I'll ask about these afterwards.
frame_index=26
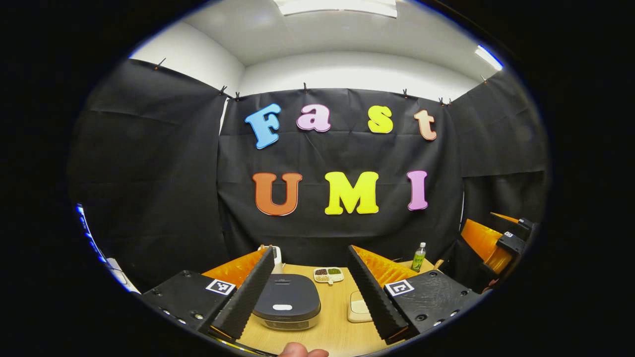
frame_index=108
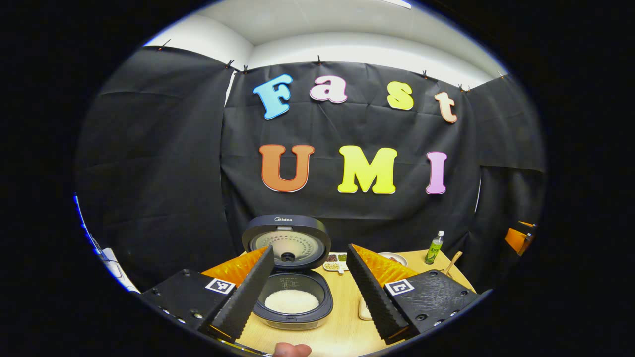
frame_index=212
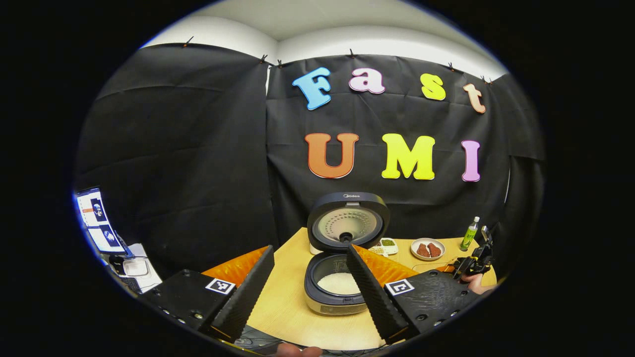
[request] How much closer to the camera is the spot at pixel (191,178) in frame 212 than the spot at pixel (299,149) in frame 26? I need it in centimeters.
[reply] 39.1 cm.
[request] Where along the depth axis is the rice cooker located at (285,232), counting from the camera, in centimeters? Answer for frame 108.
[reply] About 33.3 cm.
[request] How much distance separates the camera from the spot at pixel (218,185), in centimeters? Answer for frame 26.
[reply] About 94.4 cm.
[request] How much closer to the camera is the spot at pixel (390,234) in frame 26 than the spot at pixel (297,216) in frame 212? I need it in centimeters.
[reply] 16.1 cm.
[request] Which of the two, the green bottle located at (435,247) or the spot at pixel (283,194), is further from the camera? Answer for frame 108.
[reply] The spot at pixel (283,194).
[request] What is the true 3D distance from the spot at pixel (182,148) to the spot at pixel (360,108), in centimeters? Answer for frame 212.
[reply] About 97.0 cm.
